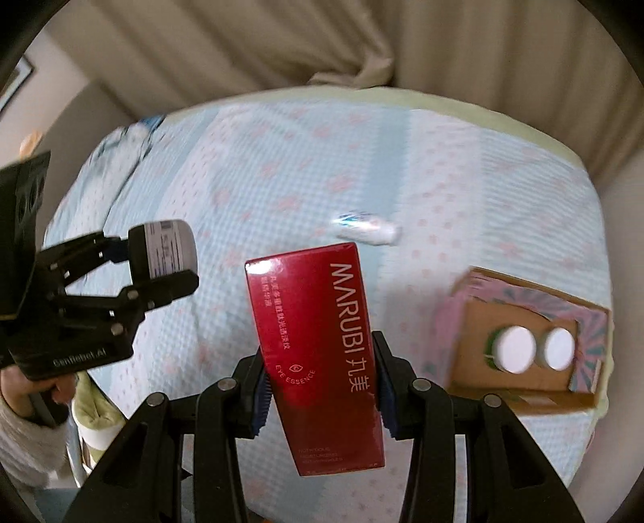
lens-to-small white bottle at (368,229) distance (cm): 39.5
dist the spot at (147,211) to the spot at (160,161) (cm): 19.8
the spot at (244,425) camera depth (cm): 6.3
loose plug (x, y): no loose plug in this image
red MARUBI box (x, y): (318,354)
